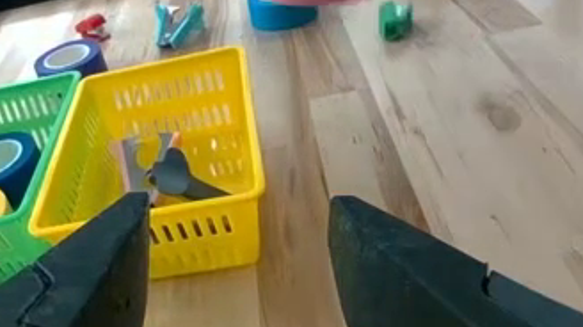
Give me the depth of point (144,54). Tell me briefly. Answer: From where the picture was taken, point (144,54) is about 52.5 cm away.
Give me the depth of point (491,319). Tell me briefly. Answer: From where the picture was taken, point (491,319) is about 6.8 cm away.
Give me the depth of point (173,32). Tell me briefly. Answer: From where the picture was taken, point (173,32) is about 53.3 cm away.
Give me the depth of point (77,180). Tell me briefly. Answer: From where the picture was taken, point (77,180) is about 31.8 cm away.
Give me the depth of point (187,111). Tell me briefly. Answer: From where the picture was taken, point (187,111) is about 38.4 cm away.
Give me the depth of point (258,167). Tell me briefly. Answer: From where the picture was taken, point (258,167) is about 28.2 cm away.
